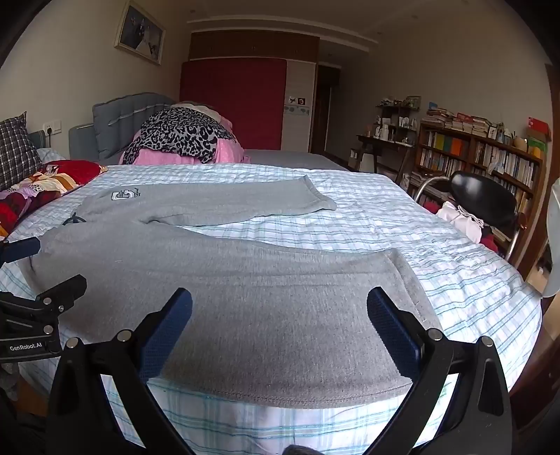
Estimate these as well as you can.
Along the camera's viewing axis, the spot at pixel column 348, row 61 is 3.92 meters out.
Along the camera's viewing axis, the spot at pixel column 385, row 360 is 0.16 meters out.
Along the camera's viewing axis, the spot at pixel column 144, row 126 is 1.35 meters out.
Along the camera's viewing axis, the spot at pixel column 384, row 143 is 2.64 meters out.
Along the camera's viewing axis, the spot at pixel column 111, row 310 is 0.18 meters out.
